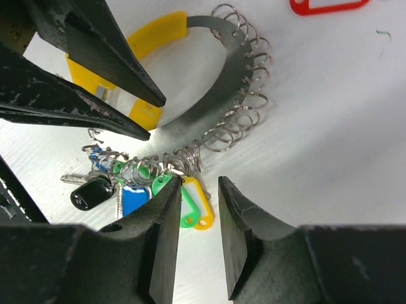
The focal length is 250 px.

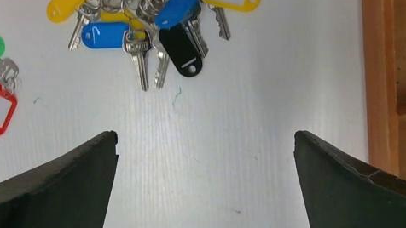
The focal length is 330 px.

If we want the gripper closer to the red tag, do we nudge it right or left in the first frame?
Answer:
right
